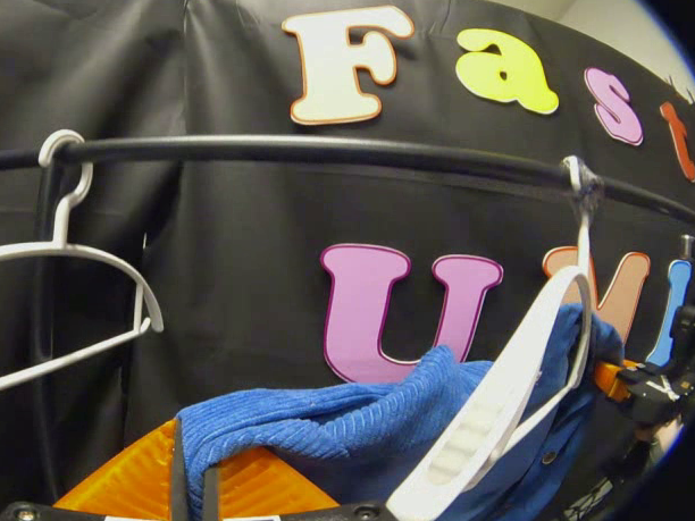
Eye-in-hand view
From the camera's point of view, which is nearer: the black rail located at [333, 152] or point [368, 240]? the black rail located at [333, 152]
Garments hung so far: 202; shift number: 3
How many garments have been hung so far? 202 garments
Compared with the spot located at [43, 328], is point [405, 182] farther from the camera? yes
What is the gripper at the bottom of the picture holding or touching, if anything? The gripper is holding part of a blue ribbed garment between its orange fingers.
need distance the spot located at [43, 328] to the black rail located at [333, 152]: approx. 22 centimeters
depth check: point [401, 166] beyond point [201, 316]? no
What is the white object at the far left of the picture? A clothes hanger
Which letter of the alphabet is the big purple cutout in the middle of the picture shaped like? U
